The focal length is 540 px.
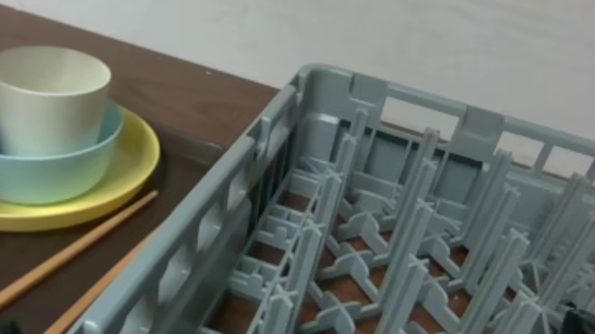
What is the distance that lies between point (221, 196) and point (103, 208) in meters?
0.125

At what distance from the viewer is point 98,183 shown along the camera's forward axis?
383 mm

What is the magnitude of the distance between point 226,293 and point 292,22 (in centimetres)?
36.1

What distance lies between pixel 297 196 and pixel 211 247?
172 mm

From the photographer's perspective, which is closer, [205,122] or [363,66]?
[205,122]

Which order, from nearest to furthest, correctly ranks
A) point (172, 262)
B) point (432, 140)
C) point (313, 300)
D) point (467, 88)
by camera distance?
point (172, 262), point (313, 300), point (432, 140), point (467, 88)

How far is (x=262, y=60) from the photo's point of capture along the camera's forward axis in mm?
624

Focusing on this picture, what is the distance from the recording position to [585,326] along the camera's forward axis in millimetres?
89

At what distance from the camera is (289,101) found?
1.240 feet

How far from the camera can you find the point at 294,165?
456 millimetres

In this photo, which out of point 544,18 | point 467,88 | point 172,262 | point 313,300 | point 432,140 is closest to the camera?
point 172,262

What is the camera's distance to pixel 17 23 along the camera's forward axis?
0.645m

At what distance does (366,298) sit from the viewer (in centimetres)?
34.9

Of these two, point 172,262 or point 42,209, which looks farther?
point 42,209

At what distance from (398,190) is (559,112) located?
0.741 ft

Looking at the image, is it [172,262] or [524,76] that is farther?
[524,76]

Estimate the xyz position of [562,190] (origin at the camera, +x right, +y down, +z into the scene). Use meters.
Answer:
(0.209, 0.018, 0.426)

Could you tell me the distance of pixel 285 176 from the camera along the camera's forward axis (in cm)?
43.6

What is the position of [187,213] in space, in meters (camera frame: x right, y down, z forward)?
(-0.050, 0.021, 0.240)

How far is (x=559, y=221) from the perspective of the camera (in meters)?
0.418

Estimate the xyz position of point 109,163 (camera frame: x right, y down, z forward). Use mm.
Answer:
(-138, -2, 387)

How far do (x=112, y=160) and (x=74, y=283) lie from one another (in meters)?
0.126

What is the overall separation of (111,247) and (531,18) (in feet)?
1.448
